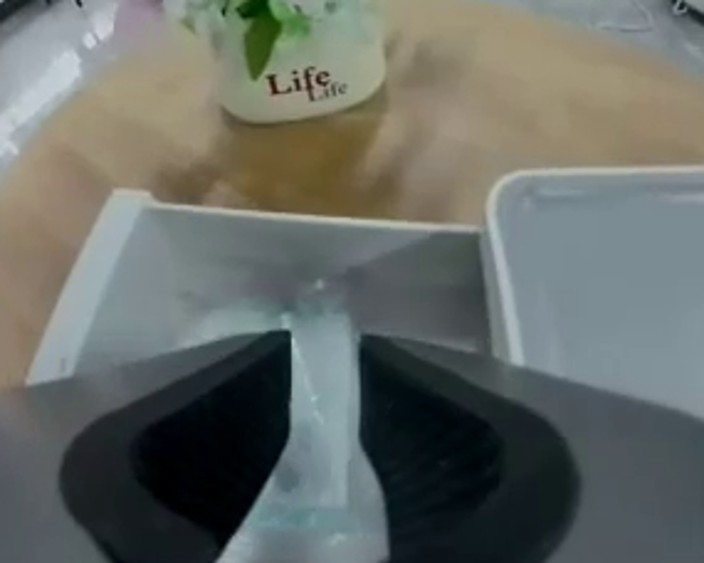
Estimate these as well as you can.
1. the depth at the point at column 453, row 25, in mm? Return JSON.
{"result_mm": 284}
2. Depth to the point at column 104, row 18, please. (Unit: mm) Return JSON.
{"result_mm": 1205}
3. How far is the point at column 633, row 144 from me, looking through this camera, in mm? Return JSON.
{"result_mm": 232}
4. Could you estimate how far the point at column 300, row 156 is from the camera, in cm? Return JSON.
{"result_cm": 24.3}
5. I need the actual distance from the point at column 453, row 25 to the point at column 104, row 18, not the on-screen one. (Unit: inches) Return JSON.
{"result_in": 70.6}
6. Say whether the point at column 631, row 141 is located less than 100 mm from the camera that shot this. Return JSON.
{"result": false}
